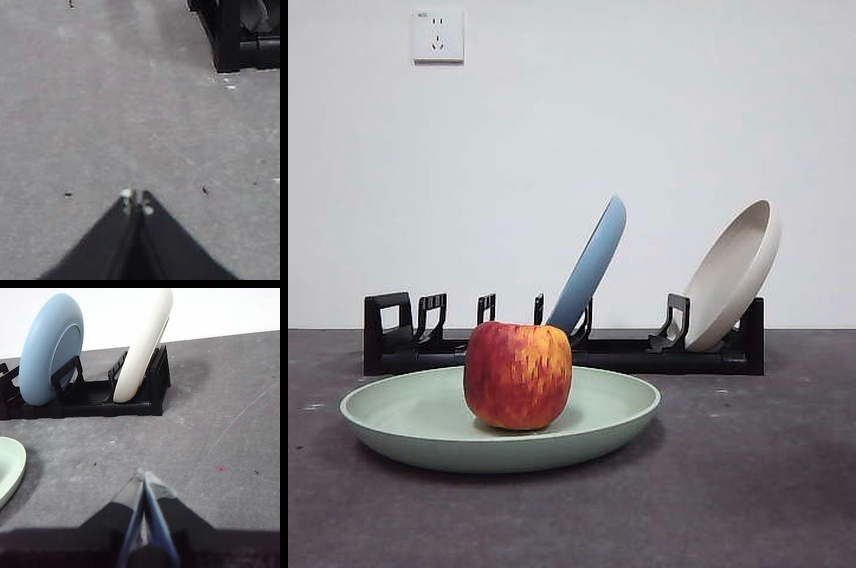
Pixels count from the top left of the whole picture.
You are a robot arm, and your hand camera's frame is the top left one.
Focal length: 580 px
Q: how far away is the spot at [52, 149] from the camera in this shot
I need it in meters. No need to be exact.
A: Roughly 0.34 m from the viewpoint.
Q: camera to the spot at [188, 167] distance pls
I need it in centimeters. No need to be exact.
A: 33 cm, roughly.
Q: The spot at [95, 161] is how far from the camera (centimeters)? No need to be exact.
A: 33 cm.
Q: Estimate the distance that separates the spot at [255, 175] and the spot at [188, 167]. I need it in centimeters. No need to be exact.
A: ~4 cm
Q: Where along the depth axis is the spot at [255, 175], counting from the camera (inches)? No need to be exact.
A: Roughly 13 in.
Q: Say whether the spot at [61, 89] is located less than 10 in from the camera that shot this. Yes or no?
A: no
